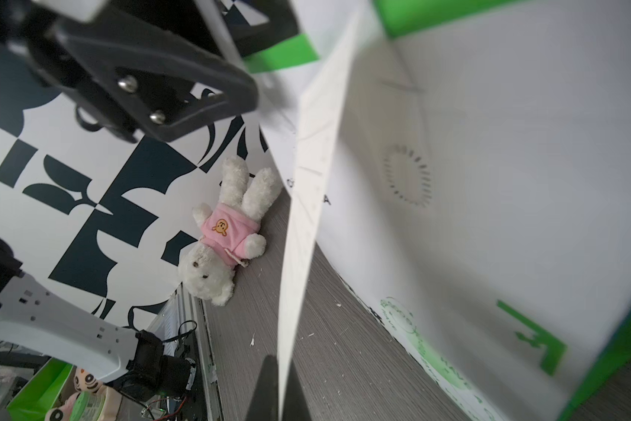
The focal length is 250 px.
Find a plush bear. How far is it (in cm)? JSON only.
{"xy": [230, 242], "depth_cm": 53.7}
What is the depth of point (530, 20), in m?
0.040
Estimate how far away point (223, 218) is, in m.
0.548
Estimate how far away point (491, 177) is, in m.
0.061
